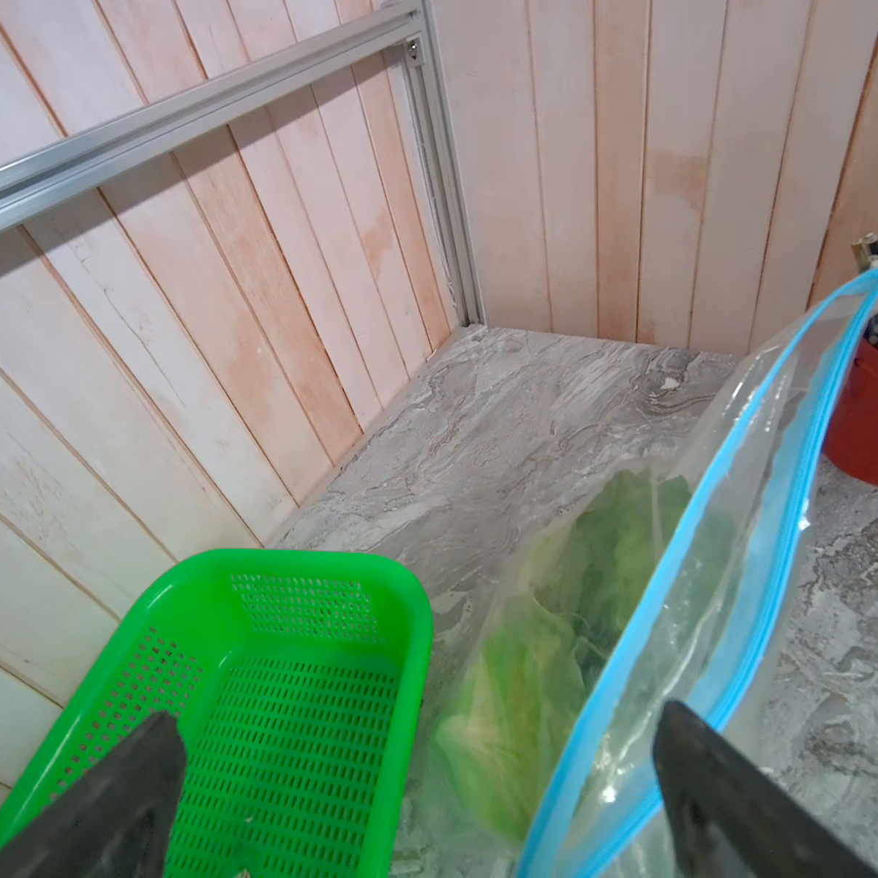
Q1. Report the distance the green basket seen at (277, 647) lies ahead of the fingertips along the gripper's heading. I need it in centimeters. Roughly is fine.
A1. ~26 cm.

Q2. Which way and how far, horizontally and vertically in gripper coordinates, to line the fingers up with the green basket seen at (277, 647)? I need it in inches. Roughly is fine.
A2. Left 5 in, down 11 in.

